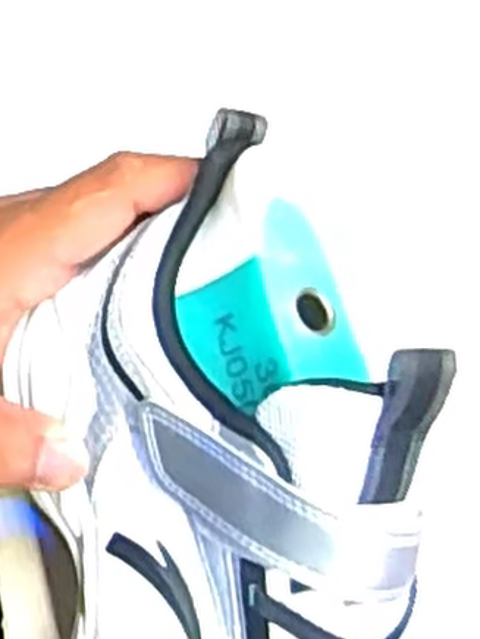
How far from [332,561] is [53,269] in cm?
12.3

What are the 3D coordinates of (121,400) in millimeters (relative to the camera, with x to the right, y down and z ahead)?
(-35, 24, 308)

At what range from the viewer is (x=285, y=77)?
479 millimetres

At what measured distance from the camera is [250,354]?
0.294 m

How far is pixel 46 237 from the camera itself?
320mm

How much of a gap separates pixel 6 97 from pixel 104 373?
0.229 m

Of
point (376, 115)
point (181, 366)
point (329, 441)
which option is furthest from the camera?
point (376, 115)

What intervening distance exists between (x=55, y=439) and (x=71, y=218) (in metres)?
0.068

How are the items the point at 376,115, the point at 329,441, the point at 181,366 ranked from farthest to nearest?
the point at 376,115 > the point at 181,366 > the point at 329,441

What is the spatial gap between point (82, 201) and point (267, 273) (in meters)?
0.068

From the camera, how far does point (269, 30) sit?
18.85 inches

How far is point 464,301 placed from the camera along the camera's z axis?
44.5 cm

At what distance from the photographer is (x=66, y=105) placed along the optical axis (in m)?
0.492

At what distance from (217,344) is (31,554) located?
12.8 centimetres

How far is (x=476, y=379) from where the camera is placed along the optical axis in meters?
0.437

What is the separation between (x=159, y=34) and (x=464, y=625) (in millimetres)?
288

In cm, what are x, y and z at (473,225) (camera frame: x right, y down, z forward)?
(10.0, -4.1, 45.7)

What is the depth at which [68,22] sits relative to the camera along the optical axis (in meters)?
0.491

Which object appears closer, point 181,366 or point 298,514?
point 298,514

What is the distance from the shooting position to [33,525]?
0.381 m

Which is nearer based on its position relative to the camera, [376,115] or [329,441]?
[329,441]

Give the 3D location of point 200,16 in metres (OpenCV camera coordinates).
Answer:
(-0.018, -0.141, 0.483)
